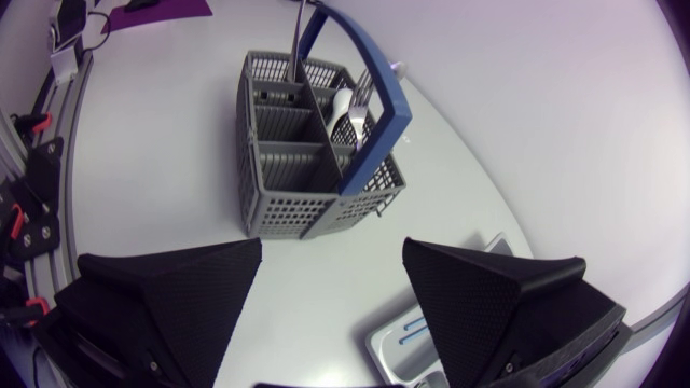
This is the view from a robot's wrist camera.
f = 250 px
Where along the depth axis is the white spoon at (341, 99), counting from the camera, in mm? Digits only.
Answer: 306
